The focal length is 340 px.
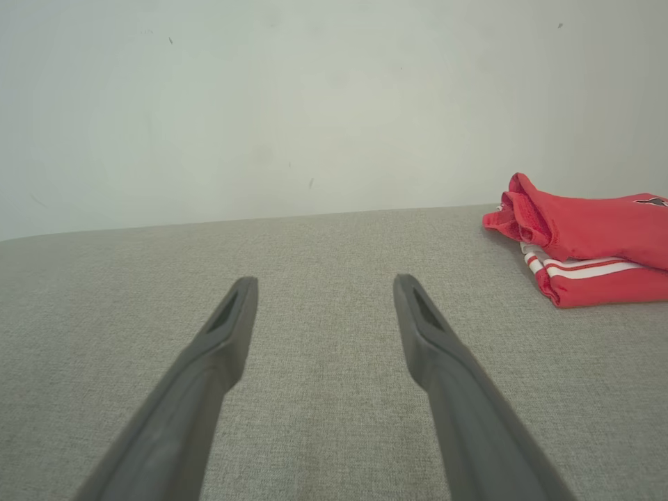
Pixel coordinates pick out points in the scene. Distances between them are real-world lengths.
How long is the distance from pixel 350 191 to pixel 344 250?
0.283 metres

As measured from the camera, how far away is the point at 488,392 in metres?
0.068

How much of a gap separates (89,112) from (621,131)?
88.3 centimetres

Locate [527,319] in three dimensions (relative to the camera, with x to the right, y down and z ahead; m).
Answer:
(0.138, 0.049, 0.238)

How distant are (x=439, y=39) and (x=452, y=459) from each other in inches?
22.61

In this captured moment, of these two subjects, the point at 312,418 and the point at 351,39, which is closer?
the point at 312,418

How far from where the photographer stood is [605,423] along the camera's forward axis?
168 millimetres

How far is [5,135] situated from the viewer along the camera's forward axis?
64.8 centimetres

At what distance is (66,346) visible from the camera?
26.8 centimetres

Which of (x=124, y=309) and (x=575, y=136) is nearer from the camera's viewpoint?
(x=124, y=309)

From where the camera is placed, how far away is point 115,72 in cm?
57.8

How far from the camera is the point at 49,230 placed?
2.390 feet

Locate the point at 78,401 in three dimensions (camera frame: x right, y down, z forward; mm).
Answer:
(-174, 103, 221)

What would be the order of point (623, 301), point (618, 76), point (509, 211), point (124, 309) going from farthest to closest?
point (618, 76), point (509, 211), point (124, 309), point (623, 301)

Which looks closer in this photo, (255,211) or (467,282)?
(467,282)

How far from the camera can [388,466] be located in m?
0.164

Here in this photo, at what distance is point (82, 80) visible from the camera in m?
0.590

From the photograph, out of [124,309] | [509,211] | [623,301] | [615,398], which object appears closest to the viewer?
[615,398]

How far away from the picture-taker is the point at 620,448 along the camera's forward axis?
15.6cm

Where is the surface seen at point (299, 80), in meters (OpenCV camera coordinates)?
(-0.054, -0.266, 0.551)

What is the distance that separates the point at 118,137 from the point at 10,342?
45.7cm

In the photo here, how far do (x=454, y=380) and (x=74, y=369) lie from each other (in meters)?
0.289

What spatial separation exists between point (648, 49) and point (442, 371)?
25.84 inches
